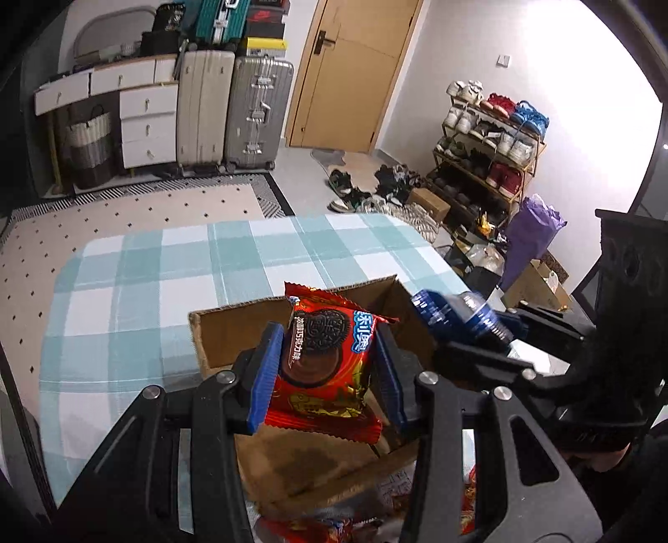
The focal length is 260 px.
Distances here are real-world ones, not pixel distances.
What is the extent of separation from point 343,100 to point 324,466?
3518mm

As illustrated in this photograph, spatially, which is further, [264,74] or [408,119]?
[408,119]

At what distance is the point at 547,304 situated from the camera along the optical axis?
125.3cm

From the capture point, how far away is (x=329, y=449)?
242mm

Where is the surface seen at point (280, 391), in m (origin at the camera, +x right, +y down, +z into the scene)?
(-0.021, 0.055, 0.103)

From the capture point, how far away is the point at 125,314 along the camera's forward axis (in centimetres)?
29.2

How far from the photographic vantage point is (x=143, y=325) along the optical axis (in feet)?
0.959

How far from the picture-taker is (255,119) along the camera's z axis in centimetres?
188.3

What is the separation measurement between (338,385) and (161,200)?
1891mm

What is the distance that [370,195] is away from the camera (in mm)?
2133

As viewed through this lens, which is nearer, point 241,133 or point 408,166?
point 241,133

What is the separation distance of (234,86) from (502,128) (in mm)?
2288

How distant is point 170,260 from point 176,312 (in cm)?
11.7

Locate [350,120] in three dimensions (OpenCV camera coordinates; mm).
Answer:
(311, -1960, 3077)

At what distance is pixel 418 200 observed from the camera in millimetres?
2204

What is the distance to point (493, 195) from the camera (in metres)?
1.884

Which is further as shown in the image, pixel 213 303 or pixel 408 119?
pixel 408 119
